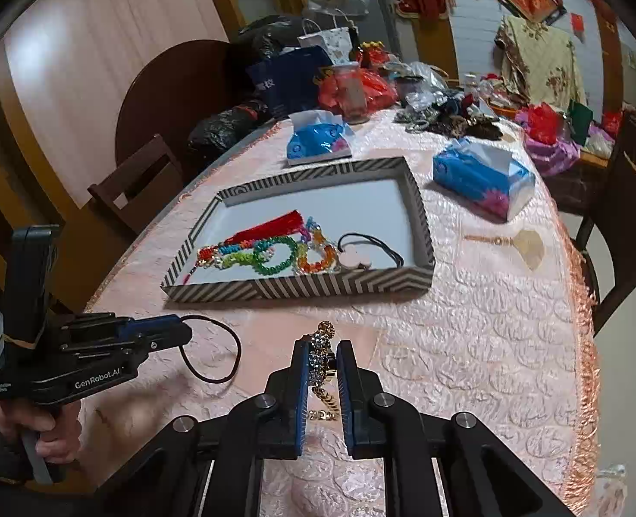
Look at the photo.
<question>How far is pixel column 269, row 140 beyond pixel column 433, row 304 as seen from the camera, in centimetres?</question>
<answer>48.2</answer>
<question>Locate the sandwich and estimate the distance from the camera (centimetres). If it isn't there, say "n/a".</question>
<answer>n/a</answer>
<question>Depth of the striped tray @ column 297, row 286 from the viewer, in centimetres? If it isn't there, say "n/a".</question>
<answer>26.5</answer>
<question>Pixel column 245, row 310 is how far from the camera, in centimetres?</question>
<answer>28.9</answer>
